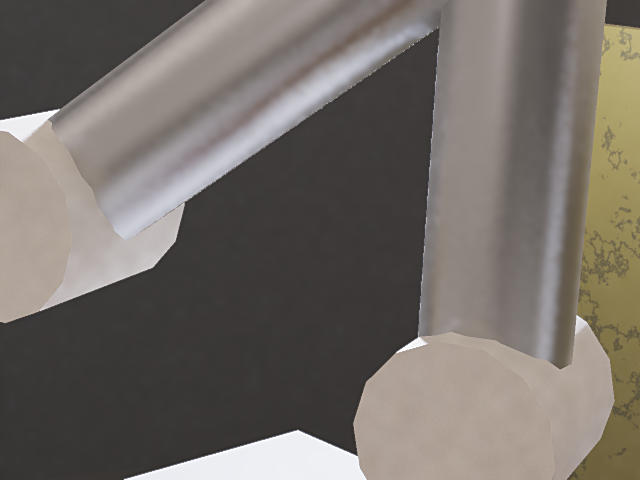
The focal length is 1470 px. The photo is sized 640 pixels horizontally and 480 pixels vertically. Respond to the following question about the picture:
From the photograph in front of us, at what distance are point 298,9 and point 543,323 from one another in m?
0.189

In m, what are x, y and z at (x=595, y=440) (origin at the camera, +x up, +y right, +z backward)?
(-0.104, 0.143, -0.766)

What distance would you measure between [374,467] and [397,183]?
109.85 inches

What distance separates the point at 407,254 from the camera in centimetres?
354.8

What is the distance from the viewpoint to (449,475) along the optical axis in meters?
0.701

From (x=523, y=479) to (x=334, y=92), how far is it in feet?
0.681

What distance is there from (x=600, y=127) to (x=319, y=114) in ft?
7.006

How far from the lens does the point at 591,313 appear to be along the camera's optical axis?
50.81 inches

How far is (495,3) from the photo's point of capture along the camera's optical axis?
2.180 ft

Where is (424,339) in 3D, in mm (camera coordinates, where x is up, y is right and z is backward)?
(-48, 51, -712)

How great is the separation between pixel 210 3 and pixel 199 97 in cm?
4.9

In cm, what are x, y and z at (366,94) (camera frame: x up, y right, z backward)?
(33.7, 10.8, -340.6)

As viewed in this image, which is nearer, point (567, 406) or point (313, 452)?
point (567, 406)

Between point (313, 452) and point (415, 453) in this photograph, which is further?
point (313, 452)

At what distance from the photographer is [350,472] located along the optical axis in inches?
42.21

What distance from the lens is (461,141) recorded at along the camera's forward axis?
0.687 meters

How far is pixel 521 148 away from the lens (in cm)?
67.6

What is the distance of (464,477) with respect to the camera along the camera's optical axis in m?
0.698

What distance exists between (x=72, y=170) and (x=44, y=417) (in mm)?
2632

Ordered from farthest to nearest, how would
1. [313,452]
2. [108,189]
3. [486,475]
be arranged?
1. [313,452]
2. [108,189]
3. [486,475]

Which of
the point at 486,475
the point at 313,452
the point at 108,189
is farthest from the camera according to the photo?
the point at 313,452

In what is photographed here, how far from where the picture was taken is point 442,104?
0.696 meters
